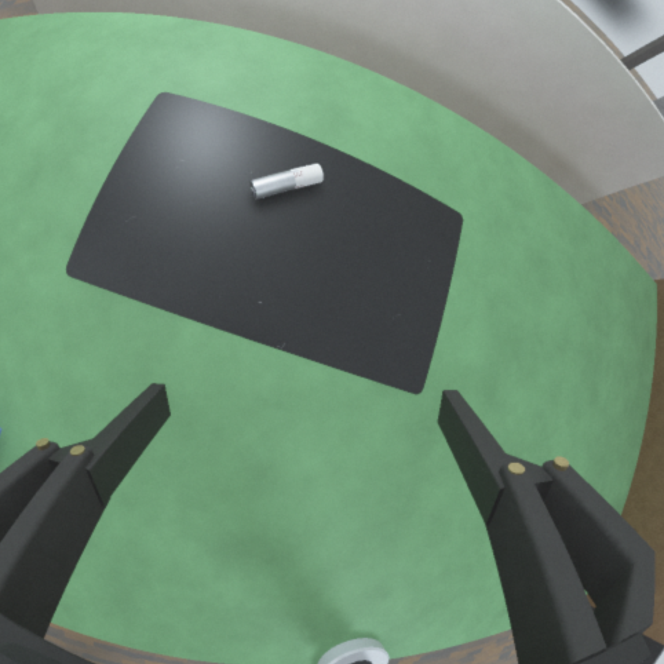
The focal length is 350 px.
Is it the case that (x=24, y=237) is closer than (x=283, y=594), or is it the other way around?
(x=24, y=237)

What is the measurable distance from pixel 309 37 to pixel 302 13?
0.230 feet

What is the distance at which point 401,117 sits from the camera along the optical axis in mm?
350

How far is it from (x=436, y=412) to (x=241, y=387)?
196 mm

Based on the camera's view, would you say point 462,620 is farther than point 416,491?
Yes

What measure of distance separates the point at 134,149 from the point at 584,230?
2.057 ft

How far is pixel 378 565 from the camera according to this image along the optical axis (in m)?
0.319

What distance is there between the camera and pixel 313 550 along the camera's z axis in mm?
298

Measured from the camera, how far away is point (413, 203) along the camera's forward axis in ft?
1.134

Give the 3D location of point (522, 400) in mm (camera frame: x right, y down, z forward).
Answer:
(238, 83, 385)

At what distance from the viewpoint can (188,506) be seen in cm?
26.5

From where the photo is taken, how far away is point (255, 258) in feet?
0.963

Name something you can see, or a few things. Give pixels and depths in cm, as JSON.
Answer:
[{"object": "battery", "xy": [285, 181], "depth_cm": 28.7}]

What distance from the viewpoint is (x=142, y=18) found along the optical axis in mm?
259

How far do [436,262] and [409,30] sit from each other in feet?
1.778

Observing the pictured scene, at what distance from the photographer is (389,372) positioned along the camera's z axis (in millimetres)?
328

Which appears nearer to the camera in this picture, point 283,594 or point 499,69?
point 283,594

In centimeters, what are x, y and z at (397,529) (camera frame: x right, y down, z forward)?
(7.2, 20.9, 32.6)
